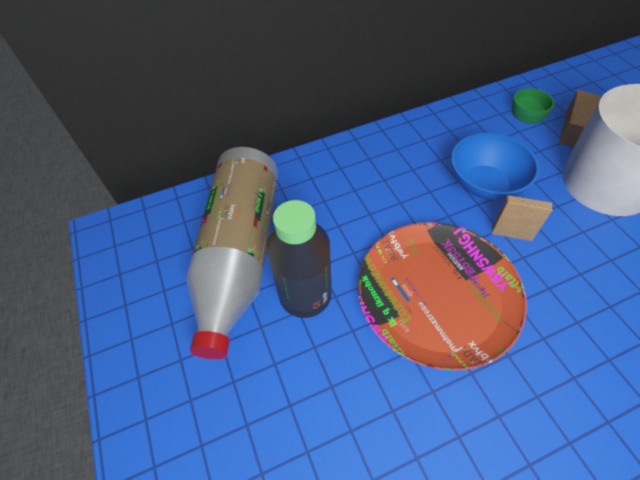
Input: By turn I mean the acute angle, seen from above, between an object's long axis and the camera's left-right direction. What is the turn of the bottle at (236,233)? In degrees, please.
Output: 86 degrees
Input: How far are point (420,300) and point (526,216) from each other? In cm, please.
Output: 12.9 centimeters
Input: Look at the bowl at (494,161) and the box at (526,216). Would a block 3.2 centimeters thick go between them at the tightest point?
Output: no
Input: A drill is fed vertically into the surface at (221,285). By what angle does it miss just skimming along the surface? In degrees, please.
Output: 60 degrees
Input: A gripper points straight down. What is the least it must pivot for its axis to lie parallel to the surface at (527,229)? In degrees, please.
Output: 0 degrees
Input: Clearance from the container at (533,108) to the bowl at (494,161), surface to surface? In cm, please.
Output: 7.5 centimeters
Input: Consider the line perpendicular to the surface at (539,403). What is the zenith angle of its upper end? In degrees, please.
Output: 0 degrees
